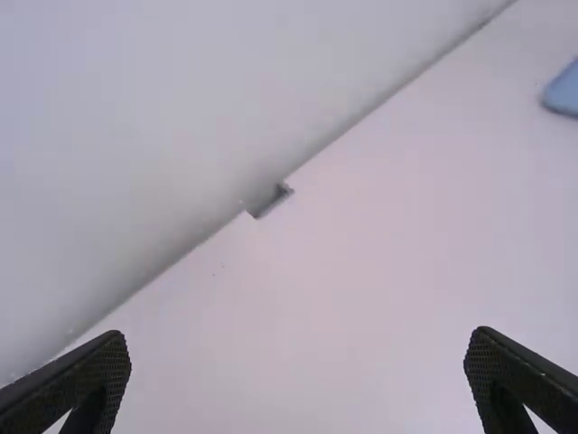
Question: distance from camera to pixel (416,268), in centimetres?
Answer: ~37.1 centimetres.

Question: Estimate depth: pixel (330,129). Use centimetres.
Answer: ~54.3 centimetres.

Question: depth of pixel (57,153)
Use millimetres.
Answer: ~318 millimetres.

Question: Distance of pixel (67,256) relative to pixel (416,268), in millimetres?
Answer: ~371 millimetres.

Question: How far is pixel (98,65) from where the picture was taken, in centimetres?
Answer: ~30.4 centimetres.

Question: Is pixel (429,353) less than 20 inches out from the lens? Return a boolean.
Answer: True

